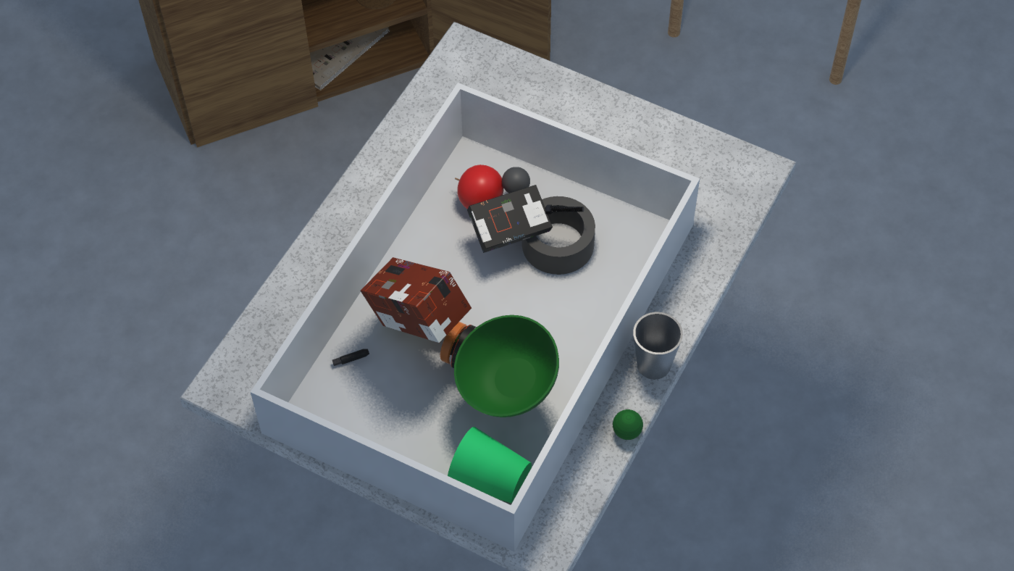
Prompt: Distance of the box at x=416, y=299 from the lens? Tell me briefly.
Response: Its depth is about 7.7 ft.

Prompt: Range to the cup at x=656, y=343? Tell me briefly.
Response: The cup at x=656, y=343 sits about 8.2 ft away.

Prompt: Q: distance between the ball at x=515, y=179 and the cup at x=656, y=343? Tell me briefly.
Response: My estimate is 1.1 ft.

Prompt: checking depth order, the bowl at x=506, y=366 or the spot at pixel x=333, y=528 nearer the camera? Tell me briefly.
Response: The bowl at x=506, y=366.

